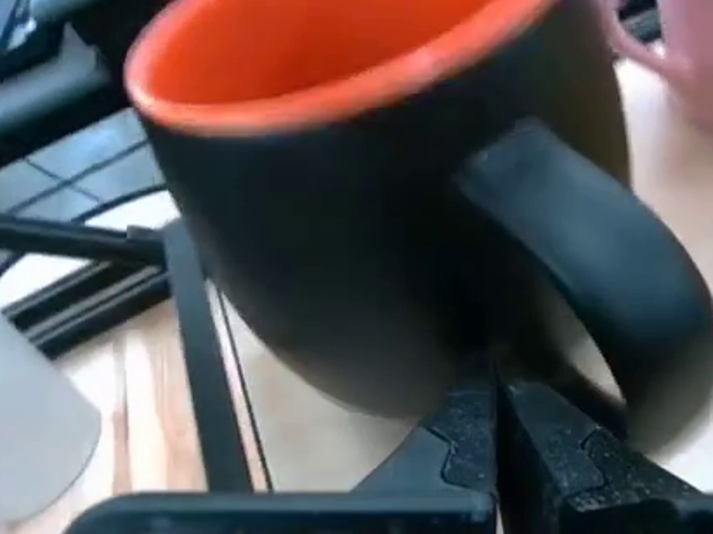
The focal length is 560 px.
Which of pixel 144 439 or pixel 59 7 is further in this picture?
pixel 59 7

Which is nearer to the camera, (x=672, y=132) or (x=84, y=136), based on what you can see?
(x=672, y=132)

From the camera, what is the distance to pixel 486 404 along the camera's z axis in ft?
0.260

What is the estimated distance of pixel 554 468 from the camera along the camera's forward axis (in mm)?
61

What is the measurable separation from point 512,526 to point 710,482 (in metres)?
0.229

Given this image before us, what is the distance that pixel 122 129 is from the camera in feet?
2.553

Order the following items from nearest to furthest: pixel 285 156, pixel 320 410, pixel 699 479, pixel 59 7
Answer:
1. pixel 285 156
2. pixel 699 479
3. pixel 320 410
4. pixel 59 7

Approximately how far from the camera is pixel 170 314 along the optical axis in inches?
19.34

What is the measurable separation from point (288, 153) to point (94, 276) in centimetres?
46.0

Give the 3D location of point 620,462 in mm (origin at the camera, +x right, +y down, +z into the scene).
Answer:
(30, 22, 60)

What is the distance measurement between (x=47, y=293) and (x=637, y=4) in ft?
1.976

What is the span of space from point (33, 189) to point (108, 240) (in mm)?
366

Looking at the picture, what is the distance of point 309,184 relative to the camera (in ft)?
0.439

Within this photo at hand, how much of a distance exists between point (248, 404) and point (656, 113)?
37.9 cm

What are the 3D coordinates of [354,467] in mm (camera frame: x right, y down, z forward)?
(0, 117, 329)

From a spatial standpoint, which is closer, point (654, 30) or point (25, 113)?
point (654, 30)

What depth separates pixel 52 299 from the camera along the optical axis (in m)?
0.537

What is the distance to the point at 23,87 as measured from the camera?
81.6 centimetres

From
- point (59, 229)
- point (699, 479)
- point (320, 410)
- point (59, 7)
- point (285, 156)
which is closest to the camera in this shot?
point (285, 156)

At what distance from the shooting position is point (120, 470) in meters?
0.400

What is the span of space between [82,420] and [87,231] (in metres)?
0.136

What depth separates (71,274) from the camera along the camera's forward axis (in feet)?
1.800

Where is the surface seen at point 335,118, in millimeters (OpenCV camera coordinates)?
(-4, -32, 125)
